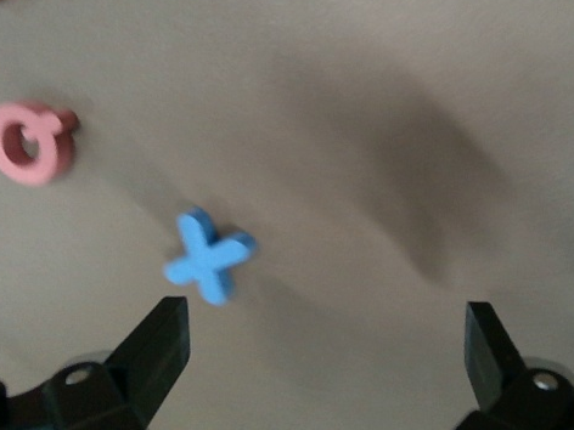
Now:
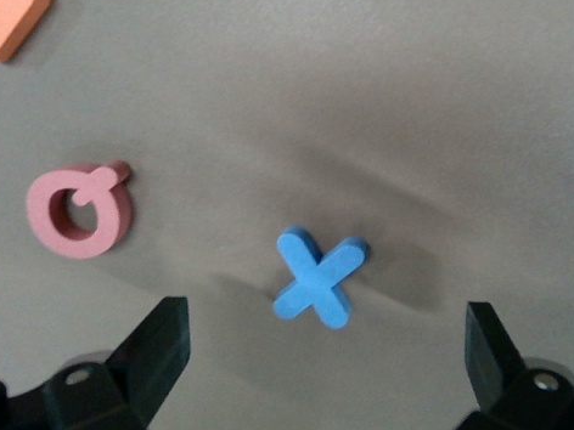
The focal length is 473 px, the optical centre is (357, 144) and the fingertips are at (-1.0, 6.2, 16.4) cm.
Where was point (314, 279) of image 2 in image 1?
[203, 260]
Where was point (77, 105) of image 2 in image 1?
[45, 53]
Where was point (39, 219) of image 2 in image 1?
out of view
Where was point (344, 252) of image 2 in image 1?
[233, 245]
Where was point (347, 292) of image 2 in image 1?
[230, 277]
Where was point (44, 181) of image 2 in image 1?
[2, 111]
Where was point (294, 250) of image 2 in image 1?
[191, 230]
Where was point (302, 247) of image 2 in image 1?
[198, 229]
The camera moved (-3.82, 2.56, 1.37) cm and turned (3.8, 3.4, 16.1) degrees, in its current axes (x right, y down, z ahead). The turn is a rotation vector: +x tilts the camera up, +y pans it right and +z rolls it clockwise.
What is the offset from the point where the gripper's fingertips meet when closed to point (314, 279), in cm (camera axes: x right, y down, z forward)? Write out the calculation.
Same point in image 1: (203, 260)
Lens distortion: small
Corrected for the turn = (203, 260) rotated by (-3.8, -3.4, -16.1) degrees = (213, 340)
Parallax in x = 213 - 314 = -101 px
Pixels from centre = 213 - 357 = -144 px
Depth = (focal length · move right - pixels from centre · move ahead) / parallax = (473 · (-3.82) - (-144) · 1.37) / (-101) = (-1806.86 - (-197.28)) / (-101) = -1609.58 / (-101) = 15.9 cm
Right of the camera = (x - centre x) · depth / focal length = (314 - 357) · 15.9 / 473 = -1.4 cm
Down from the camera = (y - centre y) · depth / focal length = (279 - 144) · 15.9 / 473 = 4.5 cm
Offset = (right, down, depth) - fingertips = (-1.4, 4.5, 15.9) - (-1.0, 6.2, 16.4) = (-0.4, -1.7, -0.5) cm
Between the fingers? maybe
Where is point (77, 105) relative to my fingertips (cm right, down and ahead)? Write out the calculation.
Same point in image 1: (45, 53)
Lens distortion: small
Corrected for the turn = (45, 53) rotated by (-3.8, -3.4, -16.1) degrees = (-4, 179)
Parallax in x = -4 - 77 = -81 px
Pixels from centre = -4 - 357 = -361 px
Depth = (focal length · move right - pixels from centre · move ahead) / parallax = (473 · (-3.82) - (-361) · 1.37) / (-81) = (-1806.86 - (-494.57)) / (-81) = -1312.29 / (-81) = 16.2 cm
Right of the camera ≈ -9.7 cm
Down from the camera ≈ -1.4 cm
Offset = (right, down, depth) - fingertips = (-9.7, -1.4, 16.2) - (-1.0, 6.2, 16.4) = (-8.7, -7.6, -0.2) cm
Between the fingers? no
